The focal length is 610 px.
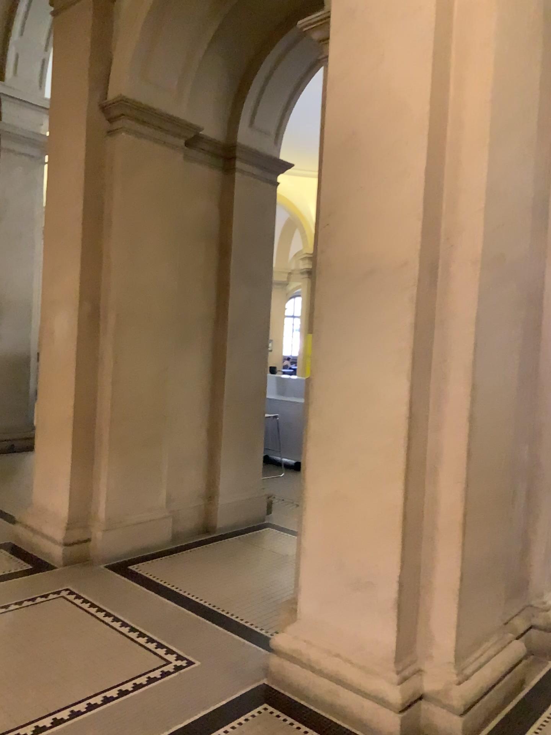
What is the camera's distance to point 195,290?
4957 mm

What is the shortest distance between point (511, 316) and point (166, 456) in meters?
2.86

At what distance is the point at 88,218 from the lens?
4.36 m

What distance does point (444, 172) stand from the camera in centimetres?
259

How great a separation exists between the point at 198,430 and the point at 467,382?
2.82m

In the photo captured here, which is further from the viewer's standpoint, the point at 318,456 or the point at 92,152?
the point at 92,152

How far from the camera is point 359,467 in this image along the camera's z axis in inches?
106

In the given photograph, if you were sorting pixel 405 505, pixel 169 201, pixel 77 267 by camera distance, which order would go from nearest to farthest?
pixel 405 505 < pixel 77 267 < pixel 169 201

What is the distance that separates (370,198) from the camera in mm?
2676

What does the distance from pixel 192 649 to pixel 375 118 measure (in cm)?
271

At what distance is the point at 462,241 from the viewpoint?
2568 millimetres

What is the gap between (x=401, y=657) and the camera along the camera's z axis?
259 cm

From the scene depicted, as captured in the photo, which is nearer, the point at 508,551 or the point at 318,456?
the point at 318,456

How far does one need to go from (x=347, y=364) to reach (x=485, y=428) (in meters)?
0.66

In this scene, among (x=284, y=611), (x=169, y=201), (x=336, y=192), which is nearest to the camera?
(x=336, y=192)

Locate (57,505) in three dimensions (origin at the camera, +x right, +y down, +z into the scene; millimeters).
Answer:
(-1531, 1029, 4332)

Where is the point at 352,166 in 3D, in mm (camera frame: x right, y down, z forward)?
(352, -862, 2746)

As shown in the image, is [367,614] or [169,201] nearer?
[367,614]

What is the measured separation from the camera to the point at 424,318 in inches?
102

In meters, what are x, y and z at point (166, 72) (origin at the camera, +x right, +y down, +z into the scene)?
(-0.77, -2.06, 4.40)

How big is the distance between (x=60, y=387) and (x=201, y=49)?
106 inches

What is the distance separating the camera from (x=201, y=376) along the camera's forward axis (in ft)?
16.4

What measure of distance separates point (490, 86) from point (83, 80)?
3034 millimetres
